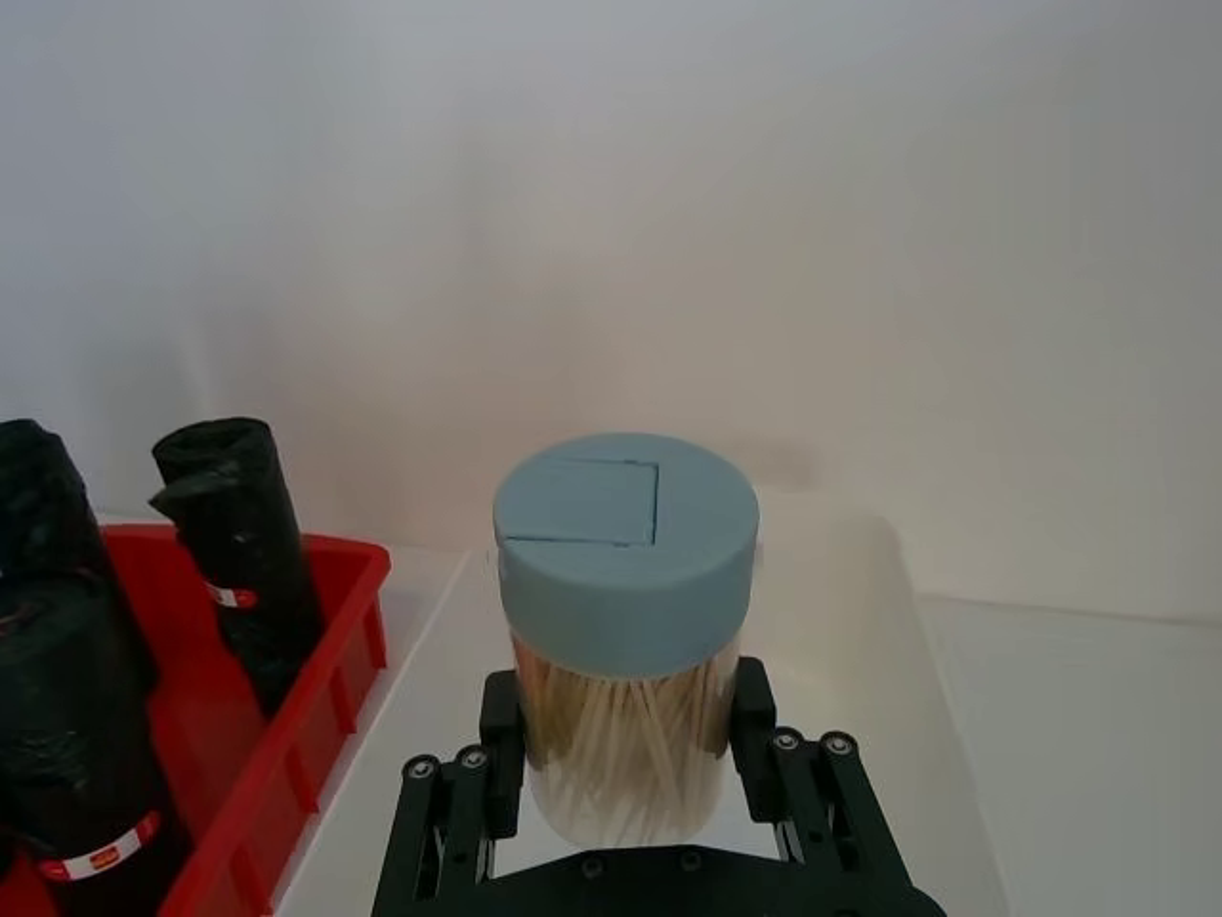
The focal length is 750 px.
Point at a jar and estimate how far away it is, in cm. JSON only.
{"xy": [625, 530], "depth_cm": 11.9}
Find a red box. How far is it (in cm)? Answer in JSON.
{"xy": [249, 774], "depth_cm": 28.6}
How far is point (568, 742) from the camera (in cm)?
13.6
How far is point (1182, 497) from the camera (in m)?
0.429
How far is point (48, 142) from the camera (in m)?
0.413
